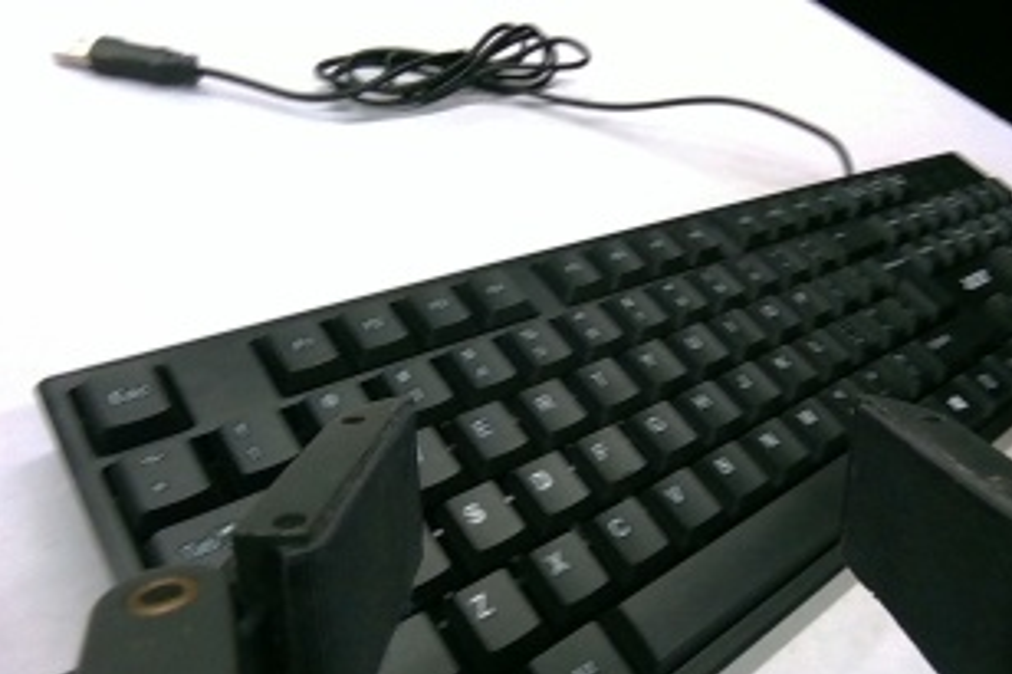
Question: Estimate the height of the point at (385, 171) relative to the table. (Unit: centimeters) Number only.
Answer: 0.0

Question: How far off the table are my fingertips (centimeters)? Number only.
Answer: 7.0

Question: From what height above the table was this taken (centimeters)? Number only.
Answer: 15.0

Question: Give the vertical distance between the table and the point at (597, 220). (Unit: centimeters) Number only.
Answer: 0.0

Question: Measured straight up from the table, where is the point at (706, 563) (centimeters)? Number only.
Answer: 1.7

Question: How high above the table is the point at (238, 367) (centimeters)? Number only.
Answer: 1.7

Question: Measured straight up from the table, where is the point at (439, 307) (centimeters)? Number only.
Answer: 2.3

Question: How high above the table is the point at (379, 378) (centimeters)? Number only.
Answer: 2.0

